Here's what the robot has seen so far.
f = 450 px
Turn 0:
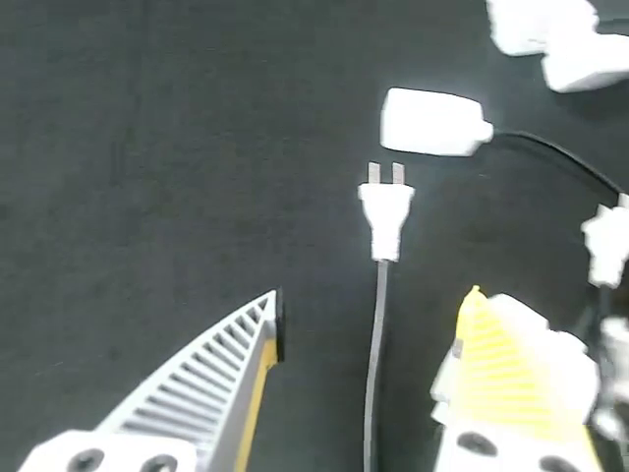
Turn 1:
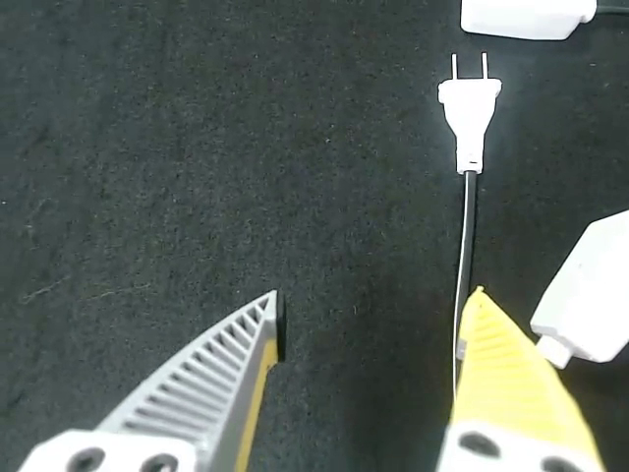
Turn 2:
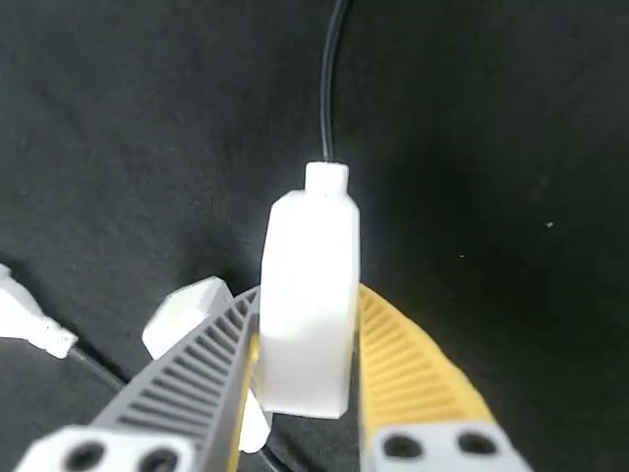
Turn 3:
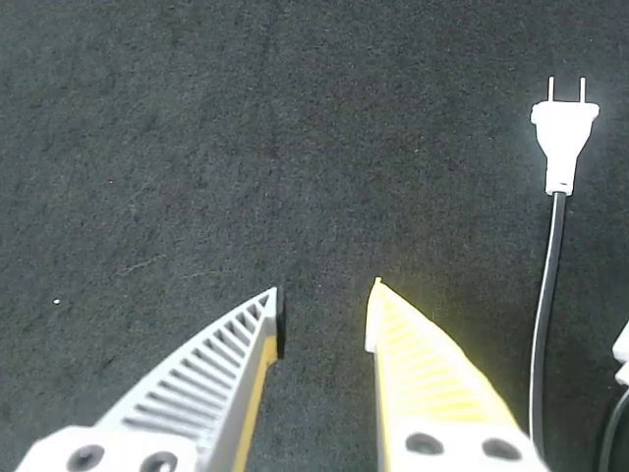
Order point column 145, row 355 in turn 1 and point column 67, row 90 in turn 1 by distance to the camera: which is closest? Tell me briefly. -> point column 145, row 355 in turn 1
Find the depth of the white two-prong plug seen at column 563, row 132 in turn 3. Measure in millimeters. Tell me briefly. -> About 188 millimeters.
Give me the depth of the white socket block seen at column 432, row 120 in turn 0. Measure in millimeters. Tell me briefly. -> It's roughly 240 millimeters from the lens.
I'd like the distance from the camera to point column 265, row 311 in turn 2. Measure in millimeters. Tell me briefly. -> The camera is 101 millimeters from point column 265, row 311 in turn 2.
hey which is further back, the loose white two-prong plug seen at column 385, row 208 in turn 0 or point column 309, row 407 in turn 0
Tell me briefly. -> I think the loose white two-prong plug seen at column 385, row 208 in turn 0.
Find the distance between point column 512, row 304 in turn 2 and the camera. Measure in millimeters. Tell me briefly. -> Approximately 146 millimeters.
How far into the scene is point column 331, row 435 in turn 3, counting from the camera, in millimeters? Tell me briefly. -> Roughly 165 millimeters from the viewpoint.
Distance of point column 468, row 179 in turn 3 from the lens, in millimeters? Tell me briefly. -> About 193 millimeters from the camera.
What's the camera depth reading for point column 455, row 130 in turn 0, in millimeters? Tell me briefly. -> That's 241 millimeters.
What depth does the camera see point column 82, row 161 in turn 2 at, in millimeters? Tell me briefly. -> The camera is 156 millimeters from point column 82, row 161 in turn 2.
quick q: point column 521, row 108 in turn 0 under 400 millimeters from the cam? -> Yes
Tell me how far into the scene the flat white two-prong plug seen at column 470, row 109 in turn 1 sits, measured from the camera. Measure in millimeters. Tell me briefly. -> It's 186 millimeters away.
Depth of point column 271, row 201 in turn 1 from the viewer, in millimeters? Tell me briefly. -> Estimated at 187 millimeters.
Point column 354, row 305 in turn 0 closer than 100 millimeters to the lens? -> No
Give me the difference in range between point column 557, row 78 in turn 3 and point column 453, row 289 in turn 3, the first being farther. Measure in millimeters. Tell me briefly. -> That's about 27 millimeters.
